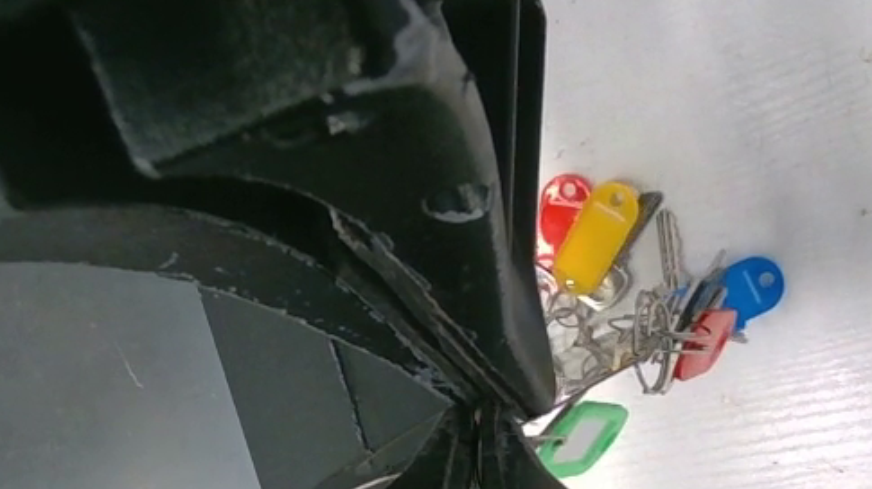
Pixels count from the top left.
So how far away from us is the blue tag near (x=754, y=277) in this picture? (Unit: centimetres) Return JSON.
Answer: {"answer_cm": 29.8}
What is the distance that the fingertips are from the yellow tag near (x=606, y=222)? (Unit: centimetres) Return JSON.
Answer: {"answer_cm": 18.5}
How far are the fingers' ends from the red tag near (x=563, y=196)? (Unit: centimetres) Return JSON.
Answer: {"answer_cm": 19.4}
